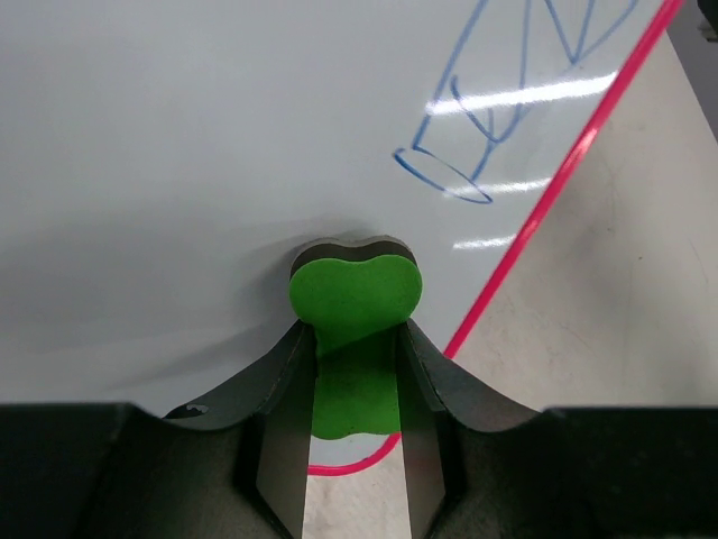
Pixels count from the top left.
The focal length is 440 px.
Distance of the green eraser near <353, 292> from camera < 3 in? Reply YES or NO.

NO

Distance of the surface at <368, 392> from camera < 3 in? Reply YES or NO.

NO

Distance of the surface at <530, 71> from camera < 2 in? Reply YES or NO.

NO

